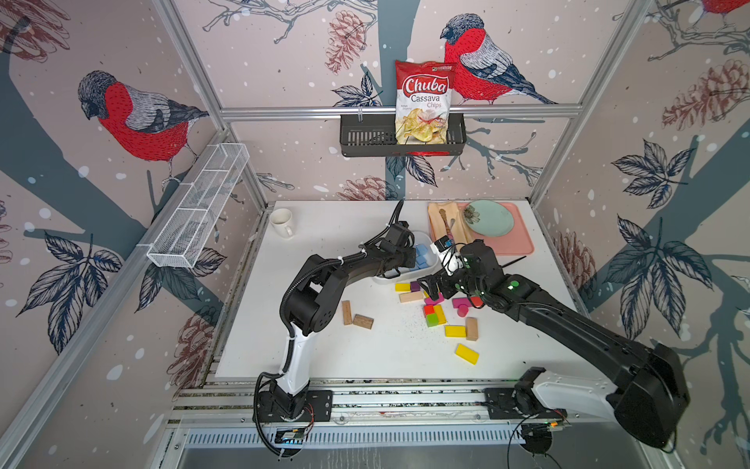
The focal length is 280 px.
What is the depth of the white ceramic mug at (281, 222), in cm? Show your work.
Edge pixels: (281, 208), (281, 237)
Actual size ≈ 11.0 cm
Apparent size = 237 - 208 = 29 px
Distance = focal length × actual size / apparent size = 280 × 11.0 / 29 = 106.2 cm
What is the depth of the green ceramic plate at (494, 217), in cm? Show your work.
Edge pixels: (478, 220), (511, 214)
Actual size ≈ 13.8 cm
Apparent size = √((511 - 478)² + (220 - 214)²) = 34 px
Distance = focal length × actual size / apparent size = 280 × 13.8 / 34 = 113.6 cm
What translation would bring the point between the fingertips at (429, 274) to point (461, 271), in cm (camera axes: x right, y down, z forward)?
6.2, -2.7, -10.5
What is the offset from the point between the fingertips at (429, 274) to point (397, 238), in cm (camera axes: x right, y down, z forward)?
-8.9, -10.1, -1.1
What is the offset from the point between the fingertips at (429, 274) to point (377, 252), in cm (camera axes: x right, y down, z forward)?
-14.4, -6.7, -5.8
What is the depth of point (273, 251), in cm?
107.4
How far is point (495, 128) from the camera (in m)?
1.018
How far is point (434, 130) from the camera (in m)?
0.873
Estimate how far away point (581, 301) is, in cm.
98.4
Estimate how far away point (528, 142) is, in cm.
105.9
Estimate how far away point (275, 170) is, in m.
1.147
